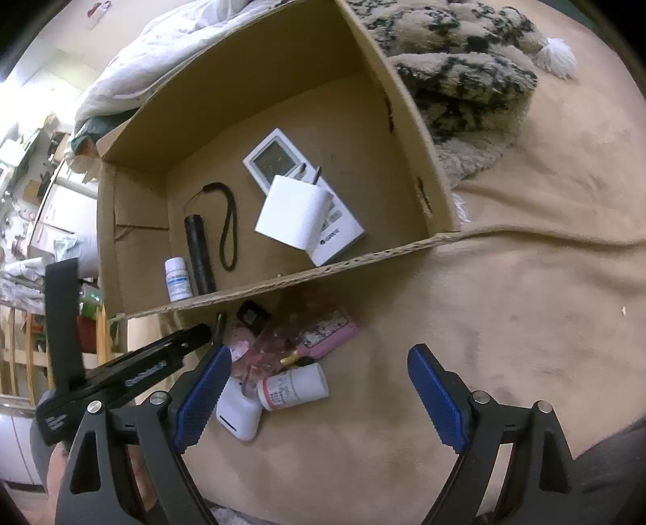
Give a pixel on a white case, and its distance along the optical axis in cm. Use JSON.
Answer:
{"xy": [238, 408], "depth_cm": 17.2}

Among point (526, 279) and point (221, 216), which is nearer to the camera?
point (526, 279)

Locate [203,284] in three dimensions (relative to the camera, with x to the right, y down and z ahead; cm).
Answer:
(-11.8, 0.5, 23.0)

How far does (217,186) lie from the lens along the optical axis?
233mm

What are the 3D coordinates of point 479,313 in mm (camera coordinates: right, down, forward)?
(106, 22, 141)

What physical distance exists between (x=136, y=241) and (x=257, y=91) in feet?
0.665

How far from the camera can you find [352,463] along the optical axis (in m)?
0.150

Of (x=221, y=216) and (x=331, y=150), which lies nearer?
(x=331, y=150)

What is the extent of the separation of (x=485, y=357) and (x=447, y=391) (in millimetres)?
90

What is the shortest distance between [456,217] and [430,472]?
0.171 meters

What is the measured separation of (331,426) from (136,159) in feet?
1.106

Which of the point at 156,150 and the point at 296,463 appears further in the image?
the point at 156,150

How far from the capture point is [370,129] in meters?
0.175

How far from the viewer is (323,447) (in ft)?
0.533

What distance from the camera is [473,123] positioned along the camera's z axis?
144 mm

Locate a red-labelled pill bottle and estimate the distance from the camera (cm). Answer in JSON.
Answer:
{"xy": [293, 386], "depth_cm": 15.9}

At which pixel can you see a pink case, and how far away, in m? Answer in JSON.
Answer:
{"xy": [327, 335], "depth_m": 0.170}

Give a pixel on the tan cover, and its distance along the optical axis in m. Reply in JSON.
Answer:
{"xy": [525, 323], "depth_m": 0.125}

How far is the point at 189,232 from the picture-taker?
0.232 metres

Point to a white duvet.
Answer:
(170, 45)

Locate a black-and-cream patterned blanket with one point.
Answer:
(464, 69)

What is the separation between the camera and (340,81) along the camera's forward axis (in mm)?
179

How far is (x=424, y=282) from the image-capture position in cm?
16.1
